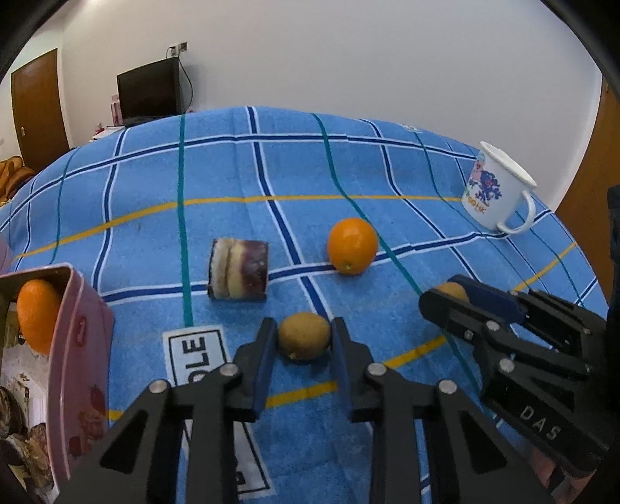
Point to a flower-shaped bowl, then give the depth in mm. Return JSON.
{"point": null, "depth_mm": null}
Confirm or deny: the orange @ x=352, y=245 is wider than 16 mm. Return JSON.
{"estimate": true}
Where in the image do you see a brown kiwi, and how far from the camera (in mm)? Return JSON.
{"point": [305, 335], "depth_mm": 108}
